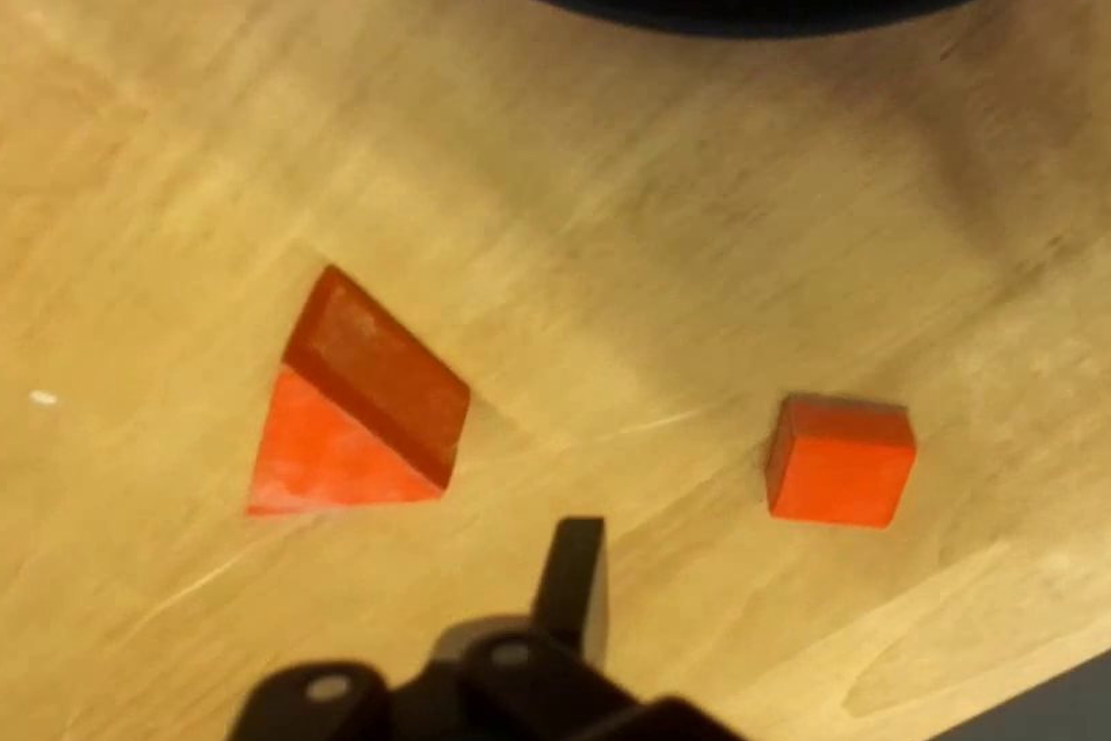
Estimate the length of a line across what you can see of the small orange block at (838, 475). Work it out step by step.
Real span ≈ 3.3 cm
Opposite edges: (833, 523), (847, 398)
Apparent span = √((847 - 833)² + (523 - 398)²) = 126 px
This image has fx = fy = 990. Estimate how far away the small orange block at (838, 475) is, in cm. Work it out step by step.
Depth = focal length · real span / apparent span = 990 · 3.3 / 126 = 25.9 cm
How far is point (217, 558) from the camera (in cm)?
28.5
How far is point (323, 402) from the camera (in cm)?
20.3
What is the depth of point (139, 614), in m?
0.299
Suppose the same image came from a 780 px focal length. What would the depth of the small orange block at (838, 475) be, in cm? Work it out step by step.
Depth = focal length · real span / apparent span = 780 · 3.3 / 126 = 20.4 cm
